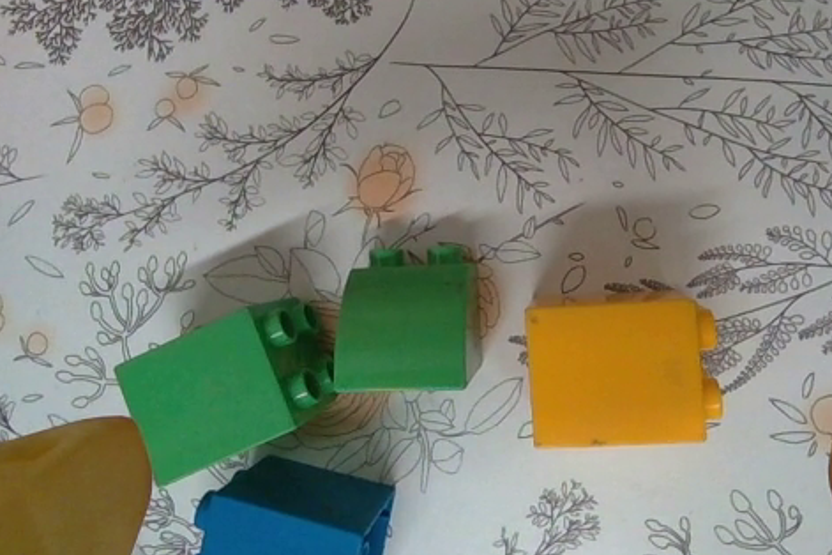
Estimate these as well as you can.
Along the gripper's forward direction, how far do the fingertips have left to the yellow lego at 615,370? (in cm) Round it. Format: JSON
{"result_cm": 5}
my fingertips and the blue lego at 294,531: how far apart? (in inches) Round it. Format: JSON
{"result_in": 4}
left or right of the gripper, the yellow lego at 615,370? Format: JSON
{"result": "right"}
